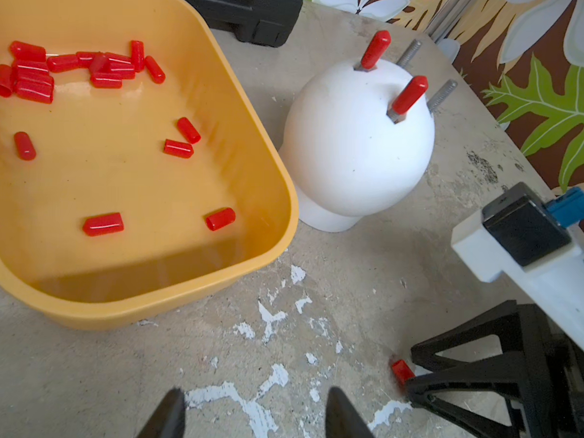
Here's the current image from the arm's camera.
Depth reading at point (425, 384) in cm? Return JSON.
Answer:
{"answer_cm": 23.2}
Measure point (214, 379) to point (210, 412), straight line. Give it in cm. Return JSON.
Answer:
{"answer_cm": 1.7}
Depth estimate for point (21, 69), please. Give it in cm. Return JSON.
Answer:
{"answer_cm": 22.2}
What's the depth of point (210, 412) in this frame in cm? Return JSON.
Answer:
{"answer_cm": 18.5}
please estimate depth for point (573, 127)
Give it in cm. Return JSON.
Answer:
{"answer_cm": 62.2}
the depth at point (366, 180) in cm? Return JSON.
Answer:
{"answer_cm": 23.6}
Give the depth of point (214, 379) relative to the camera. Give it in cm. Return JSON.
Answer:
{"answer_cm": 19.5}
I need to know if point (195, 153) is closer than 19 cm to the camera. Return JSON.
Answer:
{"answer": false}
